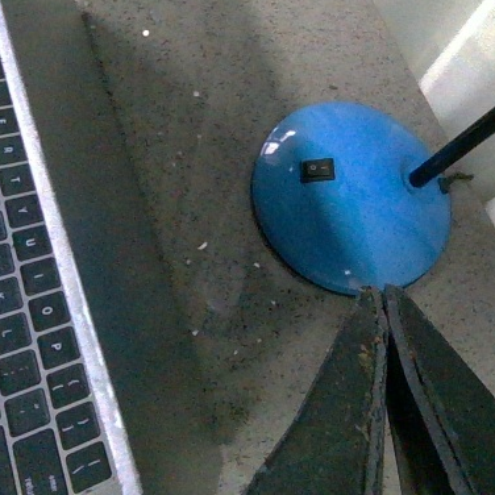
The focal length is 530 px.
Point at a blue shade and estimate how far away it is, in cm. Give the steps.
Position in the image: (357, 231)
Endpoints: (278, 126), (425, 273)
Apparent span = sqrt((425 - 278)^2 + (273 - 126)^2) = 208 px
True span ≈ 13.7 cm
Depth = focal length * true span / apparent span = 530 * 13.7 / 208 = 34.9 cm
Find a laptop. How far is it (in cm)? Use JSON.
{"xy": [50, 370], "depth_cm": 25.2}
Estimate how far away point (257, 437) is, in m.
0.27
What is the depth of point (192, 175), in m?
0.33
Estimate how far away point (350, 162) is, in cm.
33.5
